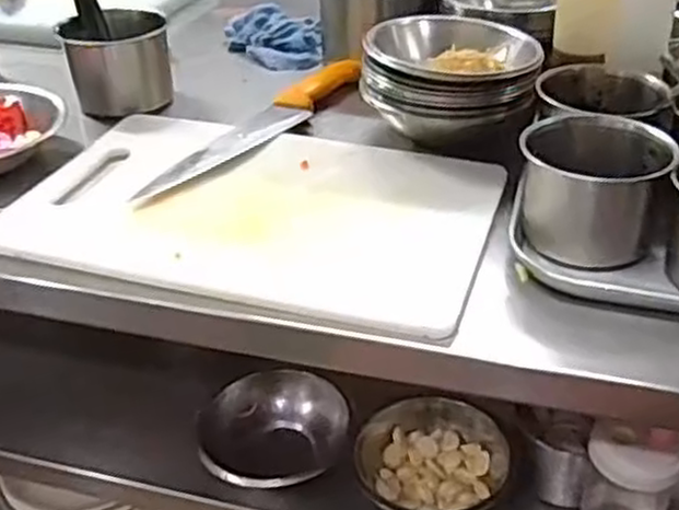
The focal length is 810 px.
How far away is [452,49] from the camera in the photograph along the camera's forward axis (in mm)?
799

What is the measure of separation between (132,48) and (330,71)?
21.2 cm

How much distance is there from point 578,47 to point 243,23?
448 millimetres

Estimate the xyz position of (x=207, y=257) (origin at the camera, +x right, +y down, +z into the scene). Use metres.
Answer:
(-0.104, 0.002, 0.645)

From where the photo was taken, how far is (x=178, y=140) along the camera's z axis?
0.80 metres

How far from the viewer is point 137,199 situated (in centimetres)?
72.2

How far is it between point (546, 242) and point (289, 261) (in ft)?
0.67

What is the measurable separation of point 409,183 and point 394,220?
61 mm

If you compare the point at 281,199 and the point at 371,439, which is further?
the point at 371,439

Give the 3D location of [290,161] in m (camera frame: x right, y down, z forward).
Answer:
(-0.047, -0.089, 0.774)

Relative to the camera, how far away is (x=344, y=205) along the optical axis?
2.342 ft

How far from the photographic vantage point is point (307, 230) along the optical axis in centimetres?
68.0

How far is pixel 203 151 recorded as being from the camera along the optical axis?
30.67 inches

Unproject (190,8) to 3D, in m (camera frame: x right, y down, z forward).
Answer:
(-0.215, -0.357, 1.181)

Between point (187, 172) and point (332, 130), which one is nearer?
point (187, 172)

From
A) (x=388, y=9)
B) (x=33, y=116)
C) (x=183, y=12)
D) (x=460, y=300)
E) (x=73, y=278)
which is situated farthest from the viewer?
(x=183, y=12)

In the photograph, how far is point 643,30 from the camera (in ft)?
2.49

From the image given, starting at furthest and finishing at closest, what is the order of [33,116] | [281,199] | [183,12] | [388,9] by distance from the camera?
1. [183,12]
2. [388,9]
3. [33,116]
4. [281,199]

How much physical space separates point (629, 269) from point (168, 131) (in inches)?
18.25

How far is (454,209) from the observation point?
2.312ft

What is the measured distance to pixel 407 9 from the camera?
940 millimetres

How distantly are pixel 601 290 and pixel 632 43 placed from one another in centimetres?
30.5

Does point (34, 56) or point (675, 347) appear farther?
point (34, 56)
